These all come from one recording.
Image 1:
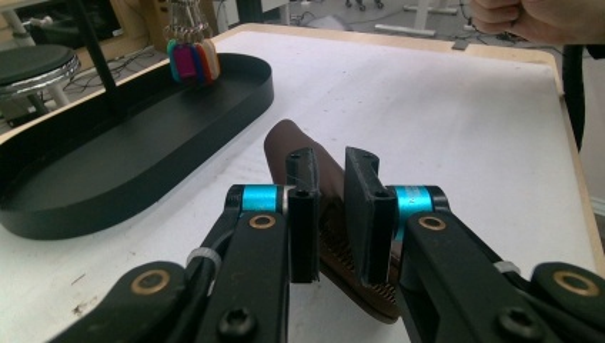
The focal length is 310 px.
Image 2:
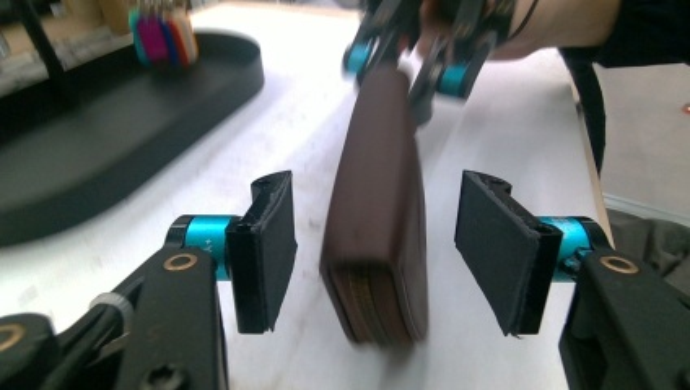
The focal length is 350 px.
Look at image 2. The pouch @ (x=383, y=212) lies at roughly 4 inches from the camera.
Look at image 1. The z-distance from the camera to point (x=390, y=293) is 5 inches.
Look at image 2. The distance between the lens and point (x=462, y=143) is 11 inches.
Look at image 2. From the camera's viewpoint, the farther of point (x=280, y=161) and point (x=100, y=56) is point (x=100, y=56).
